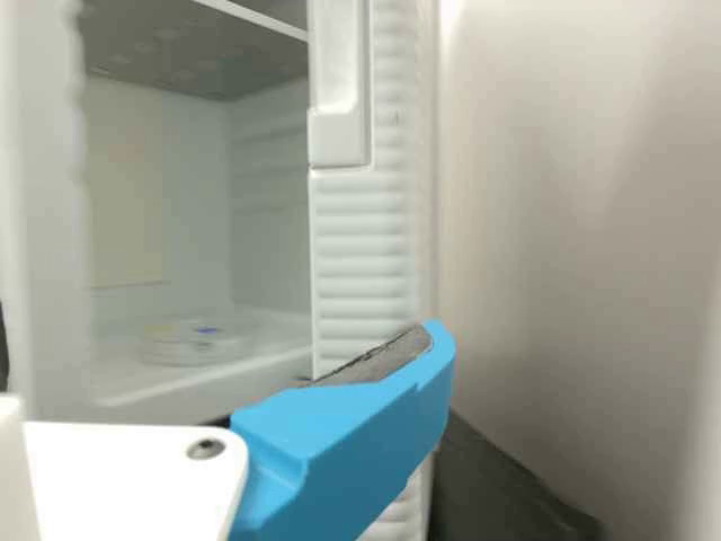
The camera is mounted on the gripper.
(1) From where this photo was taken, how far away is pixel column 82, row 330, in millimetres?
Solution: 298 millimetres
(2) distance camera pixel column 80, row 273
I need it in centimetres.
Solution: 29.9 centimetres
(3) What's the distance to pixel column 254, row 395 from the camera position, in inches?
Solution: 15.3 inches
